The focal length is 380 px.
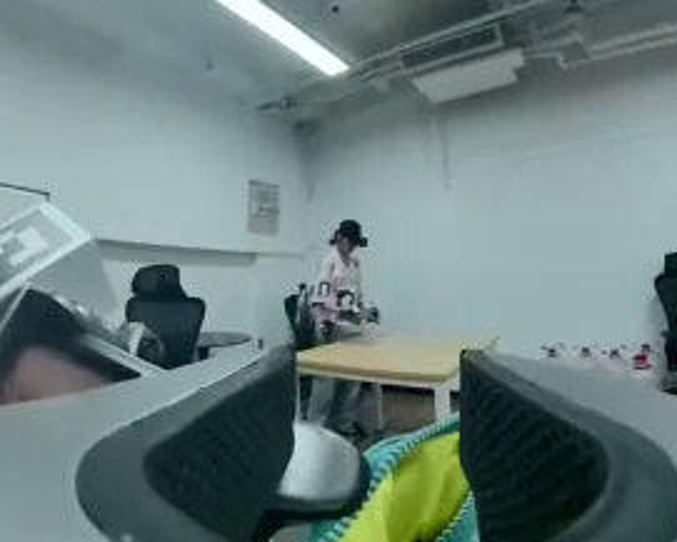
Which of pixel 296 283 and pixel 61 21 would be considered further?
pixel 296 283

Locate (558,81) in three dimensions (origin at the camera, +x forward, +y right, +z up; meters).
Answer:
(2.774, 2.009, 1.650)

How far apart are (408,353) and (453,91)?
242.6 centimetres

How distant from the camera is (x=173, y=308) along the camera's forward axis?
2.165m

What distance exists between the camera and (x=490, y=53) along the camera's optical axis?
8.293 ft

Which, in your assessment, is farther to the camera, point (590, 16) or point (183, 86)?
point (183, 86)

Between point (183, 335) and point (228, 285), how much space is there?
1.726 meters

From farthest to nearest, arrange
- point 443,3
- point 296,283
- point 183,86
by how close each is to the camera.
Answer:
point 296,283, point 183,86, point 443,3

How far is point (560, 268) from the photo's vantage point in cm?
289.5

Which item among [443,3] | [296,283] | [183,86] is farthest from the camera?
[296,283]

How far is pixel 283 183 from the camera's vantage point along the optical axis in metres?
4.401

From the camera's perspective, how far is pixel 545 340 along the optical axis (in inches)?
117.63

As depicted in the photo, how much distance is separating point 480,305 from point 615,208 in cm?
144.7

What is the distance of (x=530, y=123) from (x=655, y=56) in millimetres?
1303

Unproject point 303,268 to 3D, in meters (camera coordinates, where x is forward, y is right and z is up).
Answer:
(4.686, -0.429, 0.023)

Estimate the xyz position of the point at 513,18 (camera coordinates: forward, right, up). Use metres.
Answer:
(2.409, 1.431, 2.011)

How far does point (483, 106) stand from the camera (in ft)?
10.631

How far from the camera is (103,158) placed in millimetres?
2731

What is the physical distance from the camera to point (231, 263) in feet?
12.625

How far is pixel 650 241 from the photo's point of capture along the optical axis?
2427mm

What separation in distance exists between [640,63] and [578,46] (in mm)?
634

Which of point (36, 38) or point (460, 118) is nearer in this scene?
point (36, 38)

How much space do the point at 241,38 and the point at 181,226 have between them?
6.134 ft
